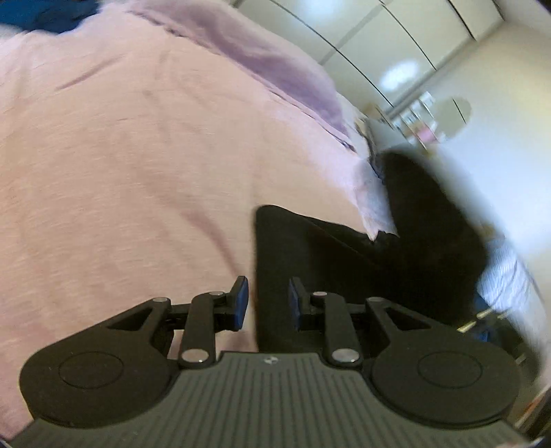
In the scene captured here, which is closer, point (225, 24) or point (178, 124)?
point (178, 124)

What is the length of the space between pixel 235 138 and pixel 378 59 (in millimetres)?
2022

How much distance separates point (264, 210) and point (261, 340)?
0.138 meters

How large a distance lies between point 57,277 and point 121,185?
9.3 cm

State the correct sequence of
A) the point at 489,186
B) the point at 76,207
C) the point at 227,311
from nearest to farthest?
the point at 227,311 < the point at 76,207 < the point at 489,186

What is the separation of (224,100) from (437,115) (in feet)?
6.460

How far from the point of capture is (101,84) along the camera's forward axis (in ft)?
0.741

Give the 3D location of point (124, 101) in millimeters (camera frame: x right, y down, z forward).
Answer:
(-166, -135, 236)

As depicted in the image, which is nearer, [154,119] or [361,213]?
[154,119]

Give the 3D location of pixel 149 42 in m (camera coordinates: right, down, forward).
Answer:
(-0.223, -0.328, 0.353)

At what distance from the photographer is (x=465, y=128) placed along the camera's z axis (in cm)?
138.4

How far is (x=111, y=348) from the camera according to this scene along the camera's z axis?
0.176 feet

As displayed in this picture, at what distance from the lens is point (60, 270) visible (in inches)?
4.42

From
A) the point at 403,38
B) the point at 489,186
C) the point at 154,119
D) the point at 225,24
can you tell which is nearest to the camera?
the point at 154,119

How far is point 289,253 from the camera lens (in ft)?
0.834

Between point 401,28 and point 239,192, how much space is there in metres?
2.182

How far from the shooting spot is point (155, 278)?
0.522 feet

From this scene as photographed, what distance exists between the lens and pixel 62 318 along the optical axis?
0.098 metres

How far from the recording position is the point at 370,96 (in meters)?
1.968

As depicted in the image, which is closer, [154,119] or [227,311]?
[227,311]

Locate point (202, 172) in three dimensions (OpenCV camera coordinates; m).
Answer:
(-0.071, -0.050, 0.258)

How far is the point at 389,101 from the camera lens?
198.3 centimetres

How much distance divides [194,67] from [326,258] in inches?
16.06
